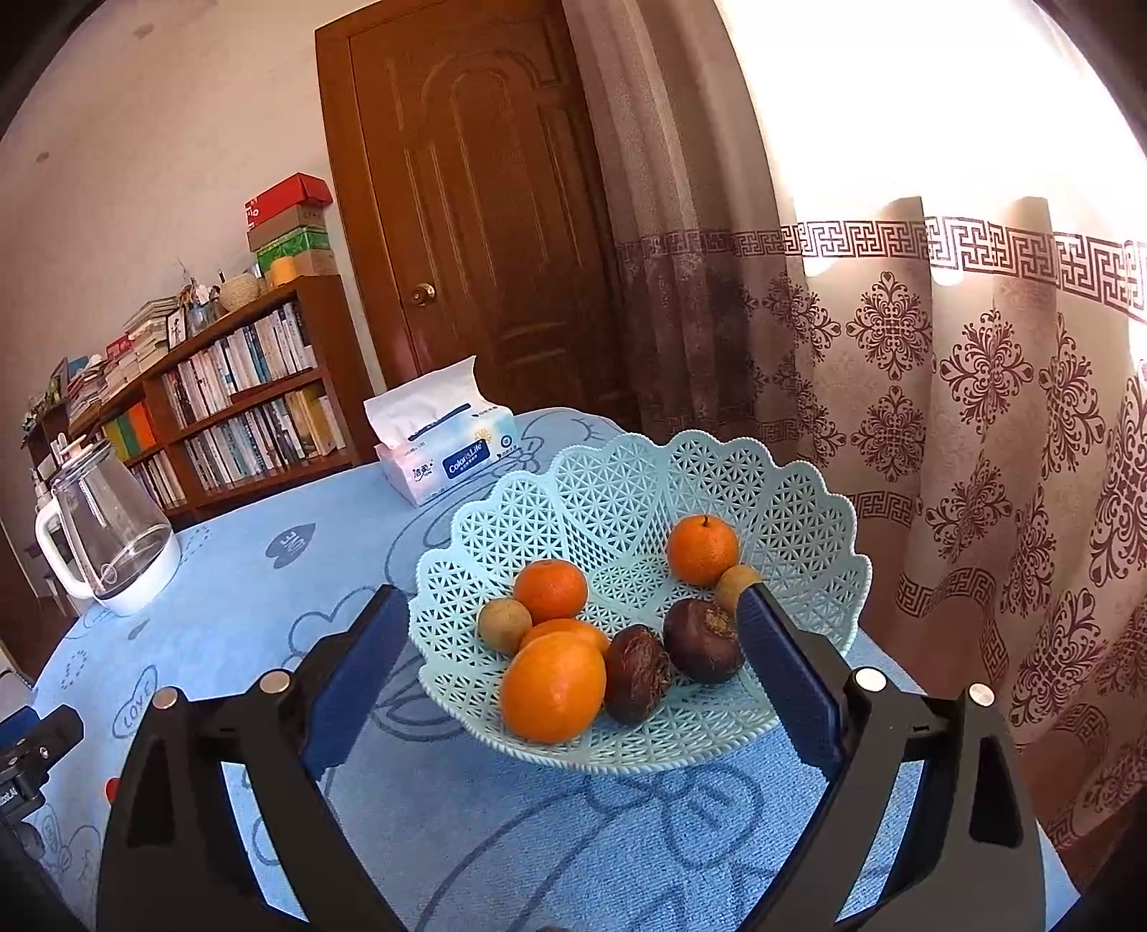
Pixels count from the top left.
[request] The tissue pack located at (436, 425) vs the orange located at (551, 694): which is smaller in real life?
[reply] The orange.
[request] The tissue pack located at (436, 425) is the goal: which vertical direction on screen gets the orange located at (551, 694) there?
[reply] Up.
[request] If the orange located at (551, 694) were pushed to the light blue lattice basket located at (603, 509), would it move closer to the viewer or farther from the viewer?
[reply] Farther.
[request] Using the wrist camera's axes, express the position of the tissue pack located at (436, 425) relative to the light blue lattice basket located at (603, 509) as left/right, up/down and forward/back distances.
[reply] 15.2 centimeters to the left, 6.9 centimeters up, 12.9 centimeters forward.
